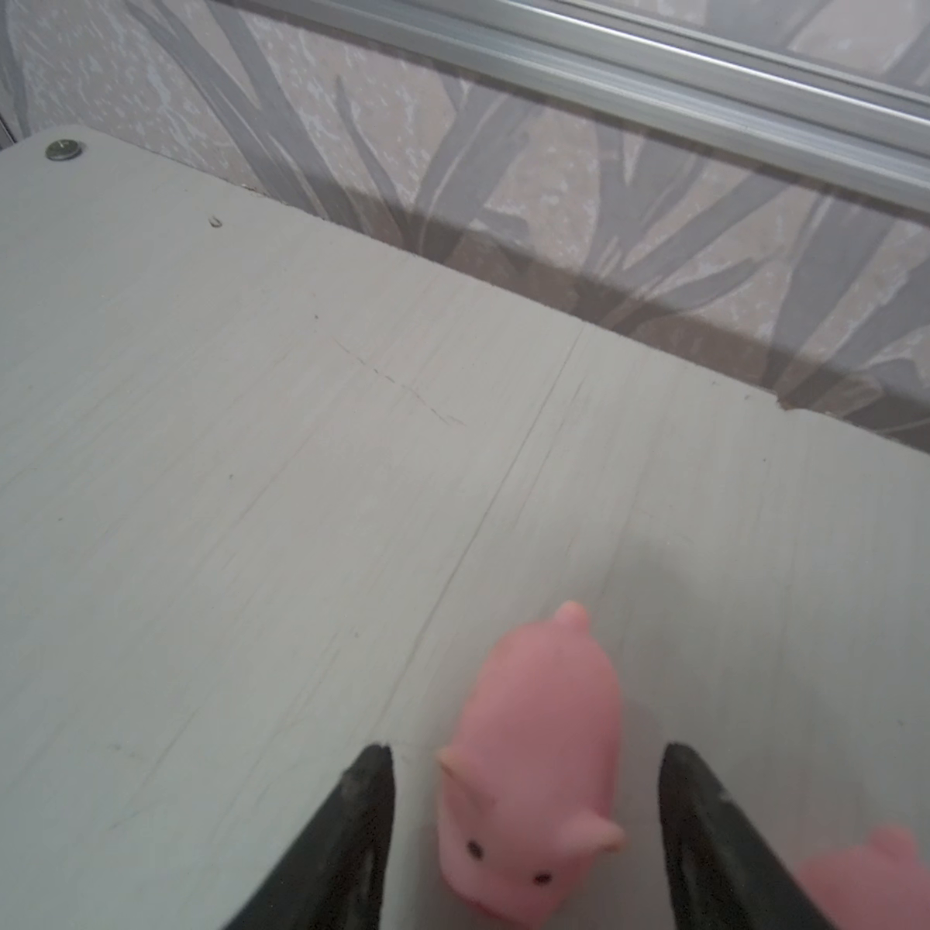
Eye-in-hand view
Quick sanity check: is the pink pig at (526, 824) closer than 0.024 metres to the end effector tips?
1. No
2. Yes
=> 2. Yes
